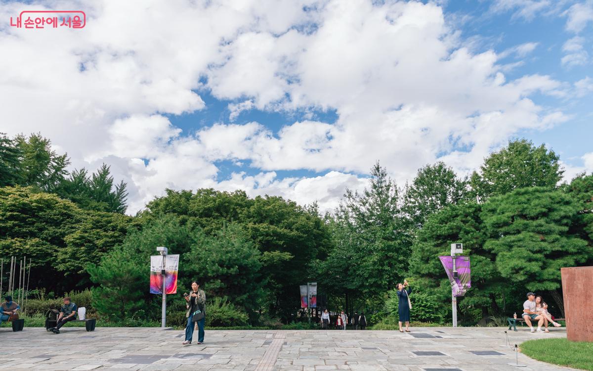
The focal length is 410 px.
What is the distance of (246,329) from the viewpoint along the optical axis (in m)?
16.0

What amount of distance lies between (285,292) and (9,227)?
22.0m

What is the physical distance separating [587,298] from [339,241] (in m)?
22.1

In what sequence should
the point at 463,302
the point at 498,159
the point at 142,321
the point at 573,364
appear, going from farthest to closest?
1. the point at 498,159
2. the point at 463,302
3. the point at 142,321
4. the point at 573,364

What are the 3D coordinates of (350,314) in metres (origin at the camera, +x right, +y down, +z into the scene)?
(4.96, 11.85, 37.28)

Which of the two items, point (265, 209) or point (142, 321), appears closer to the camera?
point (142, 321)

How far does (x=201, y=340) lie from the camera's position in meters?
10.9

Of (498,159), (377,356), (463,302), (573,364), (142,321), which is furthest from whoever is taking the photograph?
(498,159)

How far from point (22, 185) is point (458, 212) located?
4021 centimetres

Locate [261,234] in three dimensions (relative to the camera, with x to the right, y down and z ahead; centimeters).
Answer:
(-262, 365, 3052)

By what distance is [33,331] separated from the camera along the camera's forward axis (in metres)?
14.2

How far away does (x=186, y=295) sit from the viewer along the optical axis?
10992 mm

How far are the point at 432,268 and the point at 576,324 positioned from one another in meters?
9.98

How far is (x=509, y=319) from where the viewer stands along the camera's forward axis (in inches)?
557

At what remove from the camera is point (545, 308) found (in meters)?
13.8

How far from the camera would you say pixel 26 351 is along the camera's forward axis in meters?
9.67

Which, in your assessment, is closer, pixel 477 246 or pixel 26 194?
pixel 477 246

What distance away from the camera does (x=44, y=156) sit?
44.8 metres

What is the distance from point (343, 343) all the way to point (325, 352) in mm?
1908

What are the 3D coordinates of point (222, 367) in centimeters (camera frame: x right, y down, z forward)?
(-141, 344, 768)

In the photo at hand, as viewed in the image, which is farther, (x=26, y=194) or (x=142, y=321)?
(x=26, y=194)

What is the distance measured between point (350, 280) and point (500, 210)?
13.2 meters

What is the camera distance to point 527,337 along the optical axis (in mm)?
12250
